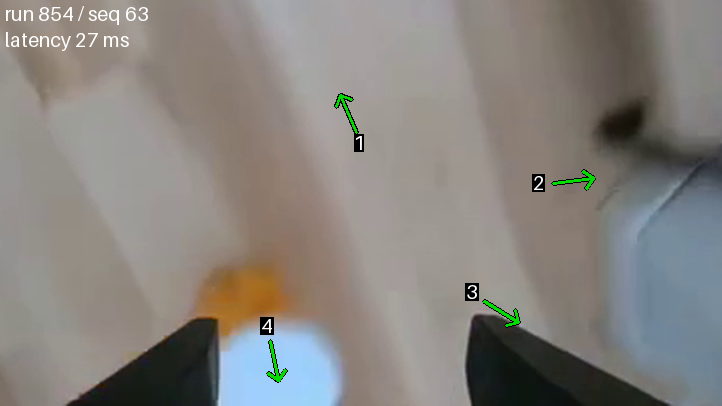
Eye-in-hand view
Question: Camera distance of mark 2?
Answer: 30.5 centimeters

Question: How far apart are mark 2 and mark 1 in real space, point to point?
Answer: 12.5 centimeters

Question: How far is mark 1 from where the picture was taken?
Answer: 25.5 centimeters

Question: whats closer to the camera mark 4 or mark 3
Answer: mark 4

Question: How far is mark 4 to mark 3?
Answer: 14.7 centimeters

